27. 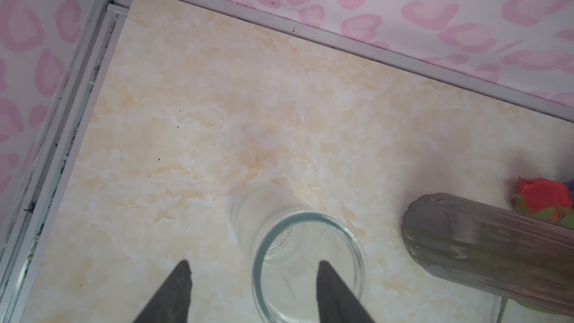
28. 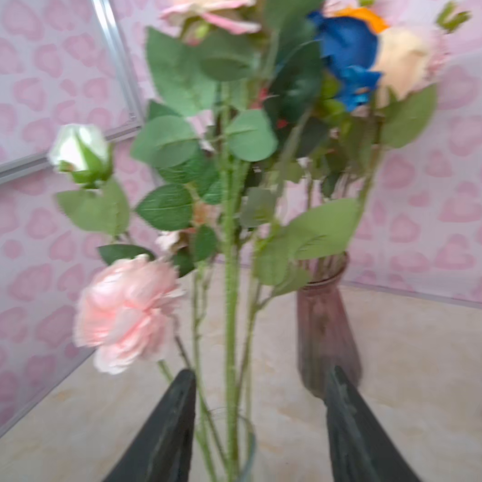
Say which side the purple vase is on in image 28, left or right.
right
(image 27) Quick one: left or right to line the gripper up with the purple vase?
right
